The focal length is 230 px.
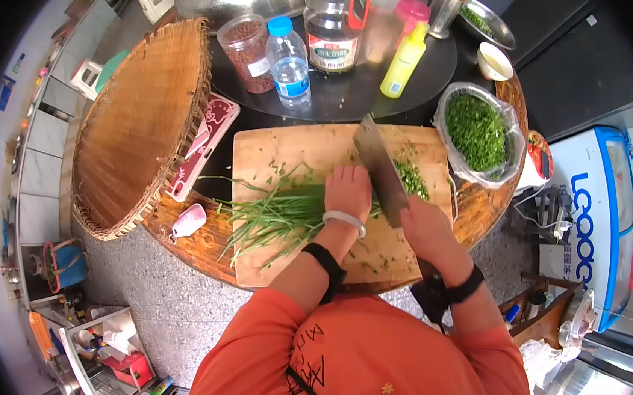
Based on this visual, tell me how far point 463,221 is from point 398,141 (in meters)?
0.229

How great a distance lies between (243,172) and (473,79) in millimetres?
671

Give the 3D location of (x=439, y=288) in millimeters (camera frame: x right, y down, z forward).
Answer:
(164, 119, 260)

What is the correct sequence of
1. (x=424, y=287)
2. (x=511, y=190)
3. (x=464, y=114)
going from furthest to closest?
(x=511, y=190), (x=464, y=114), (x=424, y=287)

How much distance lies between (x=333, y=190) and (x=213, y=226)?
255 mm

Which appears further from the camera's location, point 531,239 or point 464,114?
point 531,239

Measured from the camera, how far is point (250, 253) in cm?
40.6

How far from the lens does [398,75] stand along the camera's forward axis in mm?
388

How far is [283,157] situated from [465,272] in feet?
1.186

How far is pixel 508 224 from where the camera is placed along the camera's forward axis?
1209 millimetres

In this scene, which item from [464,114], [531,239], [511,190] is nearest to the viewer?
[464,114]

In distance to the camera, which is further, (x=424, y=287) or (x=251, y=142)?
(x=251, y=142)

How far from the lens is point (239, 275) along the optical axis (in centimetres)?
41.2

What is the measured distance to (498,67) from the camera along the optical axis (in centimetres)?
46.9

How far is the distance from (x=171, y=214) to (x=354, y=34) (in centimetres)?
53.4

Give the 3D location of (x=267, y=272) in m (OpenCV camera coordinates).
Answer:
(-0.091, 0.137, 0.404)

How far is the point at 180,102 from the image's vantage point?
436 millimetres

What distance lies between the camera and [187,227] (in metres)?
0.430

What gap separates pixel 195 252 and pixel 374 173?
0.401 m

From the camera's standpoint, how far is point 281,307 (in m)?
0.251

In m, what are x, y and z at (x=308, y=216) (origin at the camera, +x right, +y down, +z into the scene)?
(-0.014, 0.035, 0.418)

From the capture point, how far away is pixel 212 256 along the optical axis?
1.449ft
